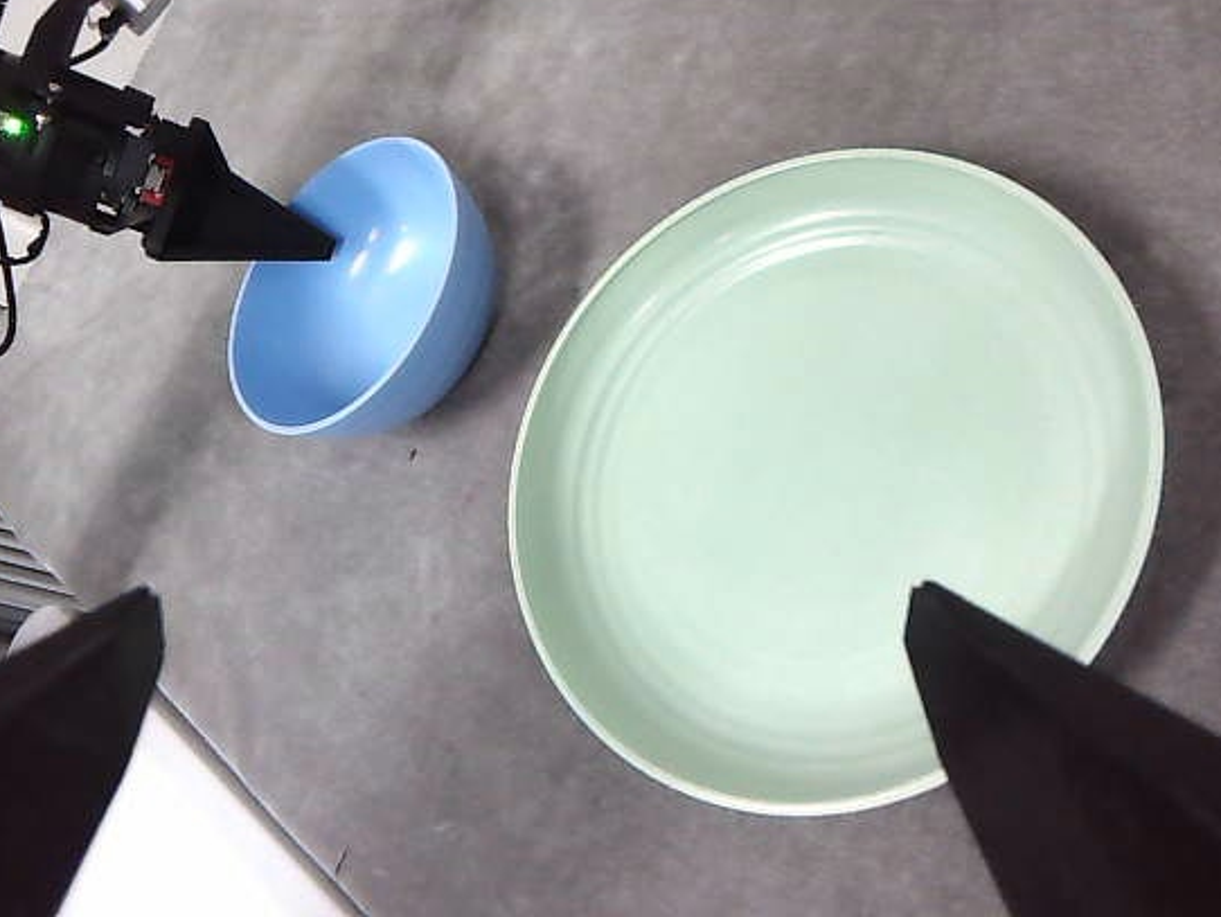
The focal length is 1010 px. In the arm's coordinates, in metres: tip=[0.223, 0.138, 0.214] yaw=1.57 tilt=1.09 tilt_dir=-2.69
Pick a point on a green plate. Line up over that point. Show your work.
Green plate: pixel (863, 377)
Where the gripper would land: (1031, 820)
Error right in the image: about -0.016 m
Error up in the image: about 0.128 m
Image right, in the arm's axes = (cos(yaw), sin(yaw)) = (cos(1.57), sin(1.57)) = (0.001, 1.000)
Image up, in the arm's axes = (-sin(yaw), cos(yaw)) = (-1.000, 0.001)
Move = error right * image right + error up * image up = -0.016 * (0.001, 1.000) + 0.128 * (-1.000, 0.001) = (-0.128, -0.016) m
New position = tip + move = (0.223, 0.138) + (-0.128, -0.016) = (0.095, 0.122) m
Length of the move = sqrt((-0.128)^2 + (-0.016)^2) = 0.129 m
Lined up before the move (within 0.02 m)? 0.129 >= 0.02, so no
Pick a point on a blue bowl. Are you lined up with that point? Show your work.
Blue bowl: pixel (348, 343)
Where the gripper would land: (1031, 820)
Error right in the image: about -0.246 m
Error up in the image: about 0.224 m
Image right, in the arm's axes = (cos(yaw), sin(yaw)) = (cos(1.57), sin(1.57)) = (0.001, 1.000)
Image up, in the arm's axes = (-sin(yaw), cos(yaw)) = (-1.000, 0.001)
Move = error right * image right + error up * image up = -0.246 * (0.001, 1.000) + 0.224 * (-1.000, 0.001) = (-0.224, -0.246) m
New position = tip + move = (0.223, 0.138) + (-0.224, -0.246) = (-0.001, -0.108) m
Length of the move = sqrt((-0.224)^2 + (-0.246)^2) = 0.333 m
Lined up (within 0.02 m)? 0.333 >= 0.02, so no
